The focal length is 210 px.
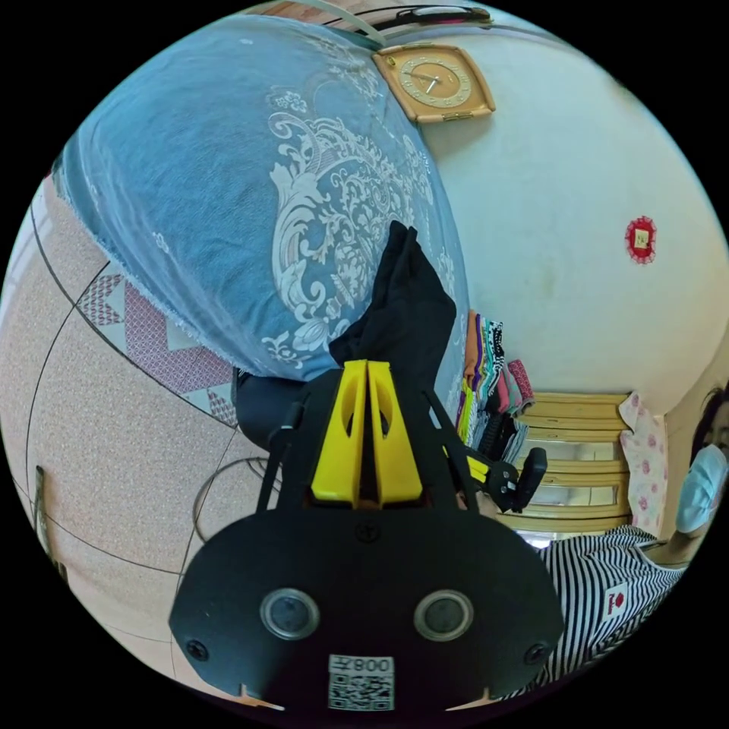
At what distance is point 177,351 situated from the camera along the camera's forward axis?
2.082ft

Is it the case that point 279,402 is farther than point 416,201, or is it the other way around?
point 416,201

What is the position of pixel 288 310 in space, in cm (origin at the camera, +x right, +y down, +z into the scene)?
(-9.5, -7.4, 24.5)

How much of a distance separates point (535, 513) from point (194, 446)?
124.77 inches

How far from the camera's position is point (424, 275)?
1.732 ft

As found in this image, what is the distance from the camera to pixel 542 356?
1.810 m

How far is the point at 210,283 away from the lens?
0.619 ft

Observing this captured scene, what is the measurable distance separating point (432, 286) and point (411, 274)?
147 mm

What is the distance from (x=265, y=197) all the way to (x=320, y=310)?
0.158 metres

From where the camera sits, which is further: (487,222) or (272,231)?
(487,222)

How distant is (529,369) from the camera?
203.4 centimetres

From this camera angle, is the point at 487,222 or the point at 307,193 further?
the point at 487,222

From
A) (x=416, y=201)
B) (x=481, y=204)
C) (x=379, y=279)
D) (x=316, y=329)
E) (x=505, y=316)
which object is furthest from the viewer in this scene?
(x=505, y=316)

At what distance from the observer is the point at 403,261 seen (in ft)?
1.356

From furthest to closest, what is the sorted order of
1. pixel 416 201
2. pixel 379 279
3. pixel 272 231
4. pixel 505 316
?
pixel 505 316, pixel 416 201, pixel 379 279, pixel 272 231

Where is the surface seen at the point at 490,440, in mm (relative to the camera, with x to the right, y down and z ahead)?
(1087, 599, 1642)

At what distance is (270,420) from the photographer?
38.7 centimetres

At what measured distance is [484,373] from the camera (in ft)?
4.421

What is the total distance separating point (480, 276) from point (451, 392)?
1.028 metres

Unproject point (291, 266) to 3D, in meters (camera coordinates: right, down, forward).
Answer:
(-0.088, -0.124, 0.227)

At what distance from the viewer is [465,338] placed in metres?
1.474

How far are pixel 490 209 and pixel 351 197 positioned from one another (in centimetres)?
129.3

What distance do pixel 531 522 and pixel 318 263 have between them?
307.9 cm
